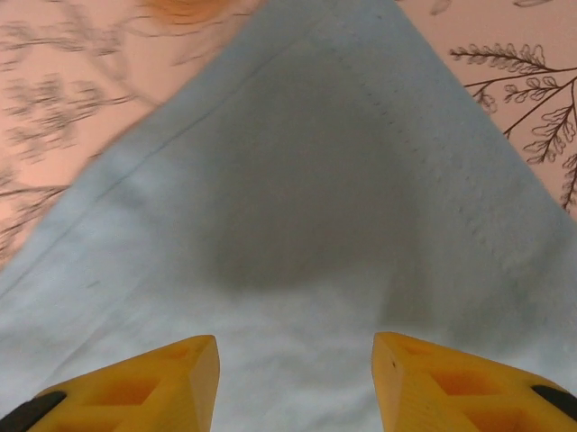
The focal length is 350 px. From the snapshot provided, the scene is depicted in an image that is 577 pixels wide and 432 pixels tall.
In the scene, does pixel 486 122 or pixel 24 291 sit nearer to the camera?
pixel 486 122

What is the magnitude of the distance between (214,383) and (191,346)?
15 mm

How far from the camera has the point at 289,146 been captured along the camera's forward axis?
107 millimetres

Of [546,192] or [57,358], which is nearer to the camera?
[546,192]

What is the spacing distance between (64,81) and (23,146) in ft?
0.09

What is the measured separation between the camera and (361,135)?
104mm

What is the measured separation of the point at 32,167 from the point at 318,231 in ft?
0.34

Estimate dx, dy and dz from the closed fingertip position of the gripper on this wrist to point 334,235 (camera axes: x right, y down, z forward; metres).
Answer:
(0.012, -0.030, 0.013)

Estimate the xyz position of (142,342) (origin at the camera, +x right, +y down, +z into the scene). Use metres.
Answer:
(-0.050, 0.042, 0.117)

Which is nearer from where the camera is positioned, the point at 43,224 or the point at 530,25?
the point at 530,25

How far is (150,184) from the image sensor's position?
115mm

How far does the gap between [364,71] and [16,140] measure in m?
0.12

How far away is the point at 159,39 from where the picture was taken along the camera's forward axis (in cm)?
11.4

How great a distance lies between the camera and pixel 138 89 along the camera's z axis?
115 mm

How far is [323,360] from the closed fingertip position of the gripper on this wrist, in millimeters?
18

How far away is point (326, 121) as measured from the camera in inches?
4.15

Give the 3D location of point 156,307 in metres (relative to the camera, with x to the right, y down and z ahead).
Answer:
(-0.045, 0.030, 0.116)

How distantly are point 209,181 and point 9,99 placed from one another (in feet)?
0.27

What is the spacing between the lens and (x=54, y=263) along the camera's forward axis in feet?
0.40

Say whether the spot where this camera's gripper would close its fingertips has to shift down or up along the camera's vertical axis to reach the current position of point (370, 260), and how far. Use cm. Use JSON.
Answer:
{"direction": "up", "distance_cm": 2.2}

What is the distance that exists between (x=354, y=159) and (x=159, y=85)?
0.07 meters

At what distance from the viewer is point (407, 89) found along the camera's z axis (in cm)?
10.1

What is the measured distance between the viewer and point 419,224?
0.333 feet

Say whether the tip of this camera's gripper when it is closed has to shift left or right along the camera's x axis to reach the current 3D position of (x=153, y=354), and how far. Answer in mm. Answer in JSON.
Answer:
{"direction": "left", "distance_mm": 32}

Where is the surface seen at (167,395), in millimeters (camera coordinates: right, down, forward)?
(-22, 32, 62)
